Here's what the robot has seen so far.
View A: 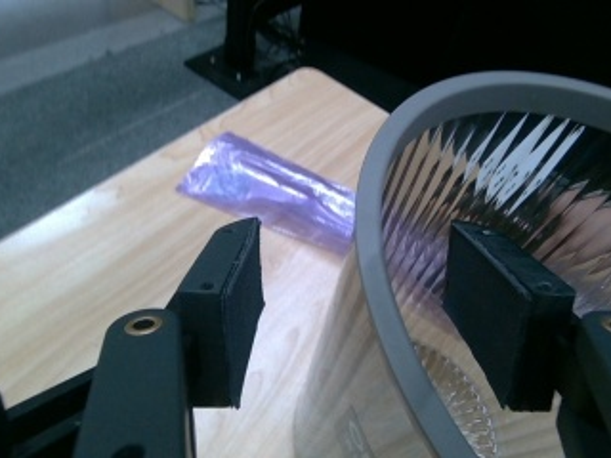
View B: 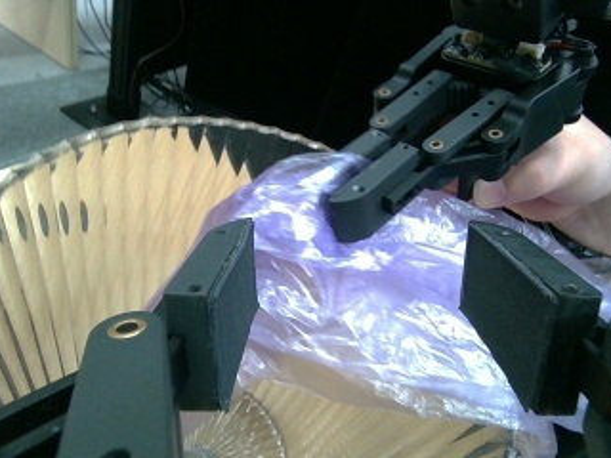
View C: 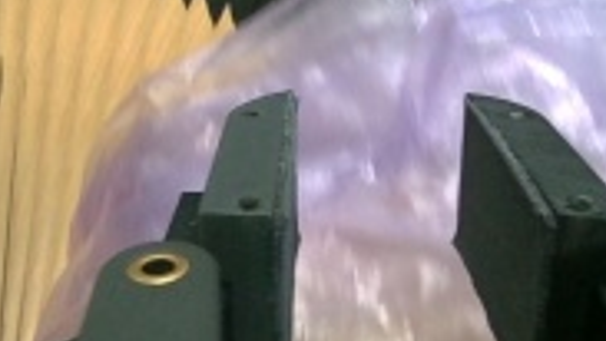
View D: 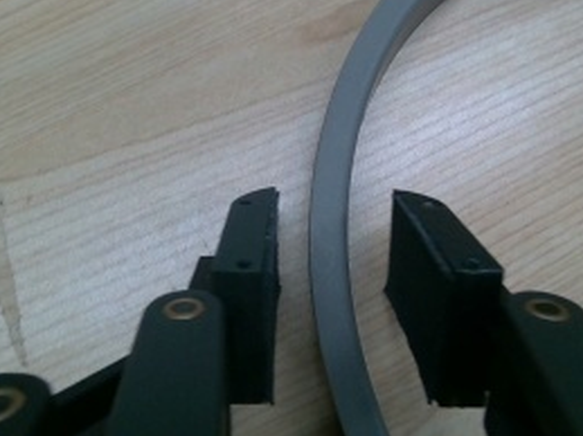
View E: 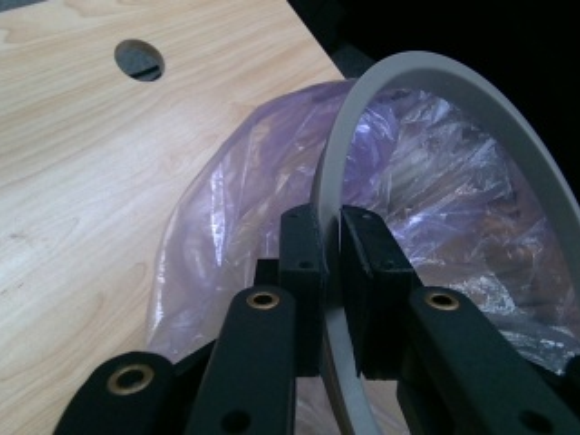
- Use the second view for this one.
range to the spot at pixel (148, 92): 170.6 cm
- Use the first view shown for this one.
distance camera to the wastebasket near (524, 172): 21.0 cm
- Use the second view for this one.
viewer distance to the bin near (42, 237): 17.7 cm
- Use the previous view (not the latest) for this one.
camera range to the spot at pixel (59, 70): 12.3 cm
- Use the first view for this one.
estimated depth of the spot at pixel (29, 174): 123.0 cm
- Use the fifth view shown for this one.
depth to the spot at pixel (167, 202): 37.2 cm
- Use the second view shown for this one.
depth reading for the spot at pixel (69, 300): 20.6 cm
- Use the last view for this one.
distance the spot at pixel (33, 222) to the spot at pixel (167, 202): 10.8 cm
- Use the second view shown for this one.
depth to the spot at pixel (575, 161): 20.9 cm
